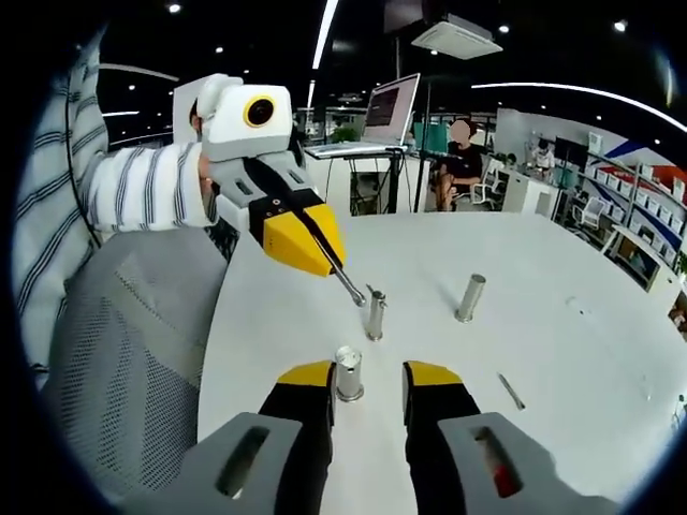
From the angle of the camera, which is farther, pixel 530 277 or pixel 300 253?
pixel 530 277

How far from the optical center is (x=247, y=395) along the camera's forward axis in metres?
0.176

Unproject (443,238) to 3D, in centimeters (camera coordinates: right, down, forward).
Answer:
(19.1, -5.5, 48.3)

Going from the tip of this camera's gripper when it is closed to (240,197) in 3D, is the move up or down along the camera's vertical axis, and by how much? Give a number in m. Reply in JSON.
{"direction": "up", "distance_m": 0.105}

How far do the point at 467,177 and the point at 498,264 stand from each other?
1912mm

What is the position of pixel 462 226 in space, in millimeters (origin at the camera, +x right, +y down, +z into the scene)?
(273, -96, 552)

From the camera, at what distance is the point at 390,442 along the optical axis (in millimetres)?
147

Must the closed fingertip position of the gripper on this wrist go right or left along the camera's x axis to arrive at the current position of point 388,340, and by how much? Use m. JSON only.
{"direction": "right", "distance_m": 0.030}

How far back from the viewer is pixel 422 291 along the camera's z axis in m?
0.326

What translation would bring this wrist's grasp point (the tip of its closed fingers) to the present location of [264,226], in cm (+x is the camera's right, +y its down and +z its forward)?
(-6.0, -8.3, 0.0)

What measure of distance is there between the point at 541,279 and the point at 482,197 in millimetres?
2173

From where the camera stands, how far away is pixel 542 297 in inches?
12.02

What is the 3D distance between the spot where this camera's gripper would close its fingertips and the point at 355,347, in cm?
11.8

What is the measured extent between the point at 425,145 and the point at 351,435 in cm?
188.8

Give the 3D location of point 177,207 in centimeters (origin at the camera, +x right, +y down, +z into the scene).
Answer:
(-19.7, -6.1, 18.5)

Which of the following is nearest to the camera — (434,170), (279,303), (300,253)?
(300,253)

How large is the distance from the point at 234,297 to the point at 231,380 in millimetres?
140

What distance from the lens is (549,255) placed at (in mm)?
445

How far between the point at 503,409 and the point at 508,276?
0.902ft

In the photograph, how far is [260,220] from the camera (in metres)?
0.127

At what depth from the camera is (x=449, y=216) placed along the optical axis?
0.620 meters

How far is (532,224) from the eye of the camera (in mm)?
645

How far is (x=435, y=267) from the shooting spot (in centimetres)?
38.2

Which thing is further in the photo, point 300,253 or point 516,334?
point 516,334

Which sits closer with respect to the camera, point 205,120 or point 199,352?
point 205,120

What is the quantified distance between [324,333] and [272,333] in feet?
0.210

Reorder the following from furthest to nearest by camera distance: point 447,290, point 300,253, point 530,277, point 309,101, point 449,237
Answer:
1. point 309,101
2. point 449,237
3. point 530,277
4. point 447,290
5. point 300,253
